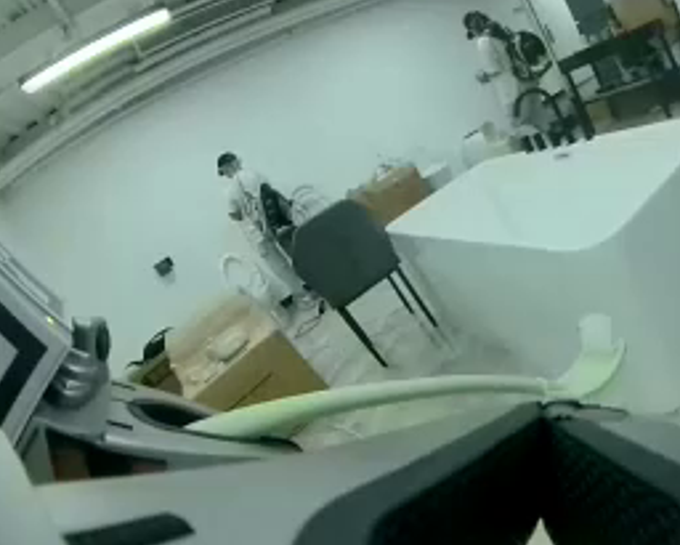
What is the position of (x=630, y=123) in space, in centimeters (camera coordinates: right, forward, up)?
(263.5, 290.3, 140.2)

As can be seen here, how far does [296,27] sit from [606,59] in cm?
334.8

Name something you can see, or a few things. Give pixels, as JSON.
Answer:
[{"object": "wand", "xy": [375, 394]}]

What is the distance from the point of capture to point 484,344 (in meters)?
1.703

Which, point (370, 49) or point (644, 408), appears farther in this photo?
point (370, 49)

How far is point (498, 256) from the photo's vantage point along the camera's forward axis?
3.452 ft

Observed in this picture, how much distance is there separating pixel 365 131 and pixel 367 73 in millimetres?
676

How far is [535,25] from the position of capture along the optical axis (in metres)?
4.415

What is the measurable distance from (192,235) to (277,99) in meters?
1.579

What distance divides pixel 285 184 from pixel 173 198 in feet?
3.607

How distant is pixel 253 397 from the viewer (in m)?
2.062

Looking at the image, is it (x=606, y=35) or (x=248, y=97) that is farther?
(x=248, y=97)

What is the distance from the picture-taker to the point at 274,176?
431.0 cm

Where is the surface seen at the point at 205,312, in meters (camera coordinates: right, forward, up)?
(-0.756, 2.472, -0.227)

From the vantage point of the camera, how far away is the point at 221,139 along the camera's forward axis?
4196 mm

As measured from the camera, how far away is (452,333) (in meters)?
1.962

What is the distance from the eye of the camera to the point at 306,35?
4.166 m

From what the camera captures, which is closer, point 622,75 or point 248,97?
point 622,75
